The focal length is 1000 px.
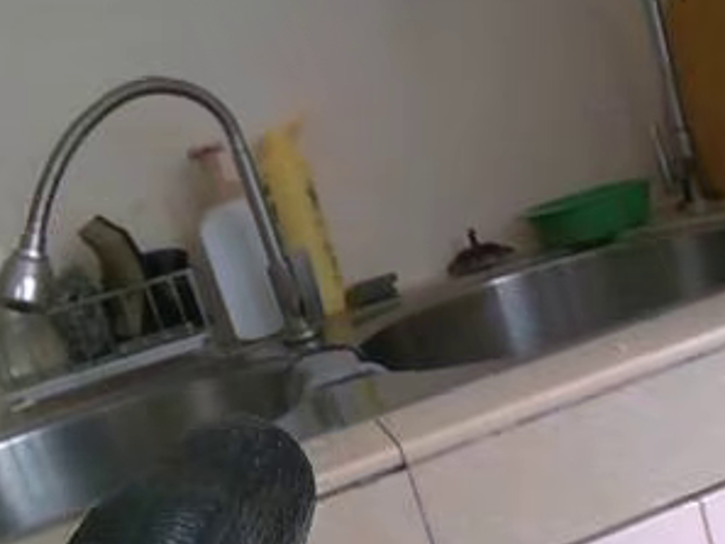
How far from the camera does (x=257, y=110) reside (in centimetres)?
99.8

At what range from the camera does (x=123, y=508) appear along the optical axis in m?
0.08

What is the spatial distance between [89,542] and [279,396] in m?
0.78

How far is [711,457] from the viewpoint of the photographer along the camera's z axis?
500 mm

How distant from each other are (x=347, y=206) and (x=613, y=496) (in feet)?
1.88

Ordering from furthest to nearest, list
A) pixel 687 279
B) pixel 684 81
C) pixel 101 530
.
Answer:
pixel 684 81 → pixel 687 279 → pixel 101 530

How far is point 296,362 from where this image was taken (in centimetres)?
81.9

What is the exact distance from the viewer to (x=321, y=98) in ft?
3.30

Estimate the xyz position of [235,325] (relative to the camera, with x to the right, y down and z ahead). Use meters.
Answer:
(-0.117, 0.051, 0.952)

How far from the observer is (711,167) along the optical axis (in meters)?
0.98

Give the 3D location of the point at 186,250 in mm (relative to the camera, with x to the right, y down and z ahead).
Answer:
(-167, -20, 994)

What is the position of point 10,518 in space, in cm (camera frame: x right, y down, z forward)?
(-28.9, 20.5, 85.2)

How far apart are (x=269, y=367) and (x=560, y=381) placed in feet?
1.33

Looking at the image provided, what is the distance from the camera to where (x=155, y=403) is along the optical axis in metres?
0.90

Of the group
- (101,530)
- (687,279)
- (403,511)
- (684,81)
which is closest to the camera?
(101,530)

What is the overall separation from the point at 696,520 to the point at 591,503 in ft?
0.21

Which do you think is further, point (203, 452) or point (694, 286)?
point (694, 286)

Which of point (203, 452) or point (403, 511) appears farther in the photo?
point (403, 511)

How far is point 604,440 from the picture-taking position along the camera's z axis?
488mm

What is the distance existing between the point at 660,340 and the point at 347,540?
0.19m

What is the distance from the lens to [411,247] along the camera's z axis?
1031 millimetres

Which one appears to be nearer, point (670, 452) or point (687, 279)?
point (670, 452)

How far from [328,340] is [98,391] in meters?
0.21
